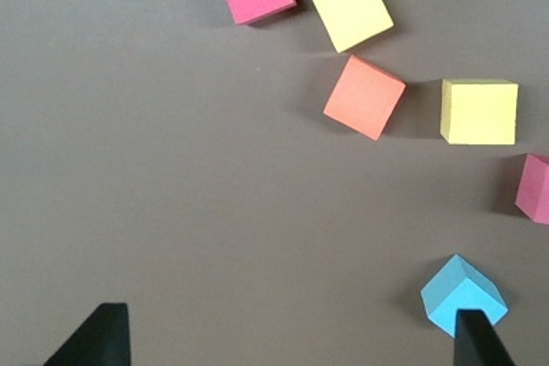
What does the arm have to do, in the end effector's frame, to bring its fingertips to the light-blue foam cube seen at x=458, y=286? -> 0.145 m right, 0.137 m down, 0.397 m forward
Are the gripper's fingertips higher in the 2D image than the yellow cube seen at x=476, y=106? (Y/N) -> N
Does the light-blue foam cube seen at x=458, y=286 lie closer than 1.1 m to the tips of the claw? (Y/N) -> Y
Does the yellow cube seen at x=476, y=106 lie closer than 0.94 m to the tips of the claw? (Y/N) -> Y
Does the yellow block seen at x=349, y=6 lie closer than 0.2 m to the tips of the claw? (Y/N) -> N
